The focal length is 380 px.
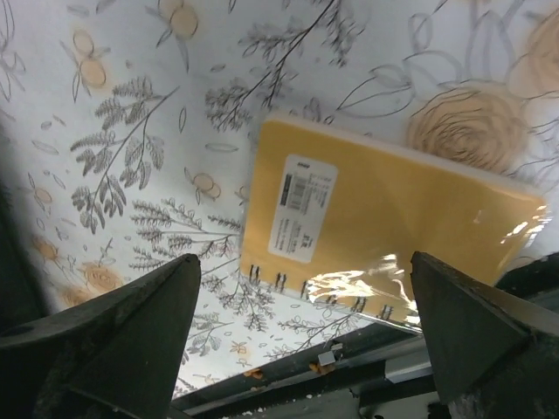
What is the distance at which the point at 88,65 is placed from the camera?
5.97 inches

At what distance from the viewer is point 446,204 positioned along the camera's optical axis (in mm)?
136

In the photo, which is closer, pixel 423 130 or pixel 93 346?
pixel 93 346

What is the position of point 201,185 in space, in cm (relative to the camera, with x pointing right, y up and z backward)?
(-3.5, 1.1, -17.3)

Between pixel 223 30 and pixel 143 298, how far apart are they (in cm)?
8.9

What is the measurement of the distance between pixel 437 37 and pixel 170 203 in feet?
0.440

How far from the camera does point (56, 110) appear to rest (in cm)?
17.0

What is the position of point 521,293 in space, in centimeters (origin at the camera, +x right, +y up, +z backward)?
(11.4, -4.0, -16.9)

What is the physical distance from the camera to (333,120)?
0.136 meters

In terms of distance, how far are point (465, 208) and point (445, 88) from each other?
0.044 metres

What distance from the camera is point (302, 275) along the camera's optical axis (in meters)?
0.177

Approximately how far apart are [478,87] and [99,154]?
160mm

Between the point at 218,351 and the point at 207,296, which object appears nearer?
the point at 207,296

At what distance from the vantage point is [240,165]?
0.160 metres

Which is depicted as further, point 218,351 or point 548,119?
point 218,351

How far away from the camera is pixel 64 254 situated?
9.42 inches

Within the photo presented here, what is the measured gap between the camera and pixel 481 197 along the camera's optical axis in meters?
0.131

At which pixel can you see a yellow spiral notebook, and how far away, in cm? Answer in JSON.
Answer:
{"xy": [378, 209], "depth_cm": 14.5}
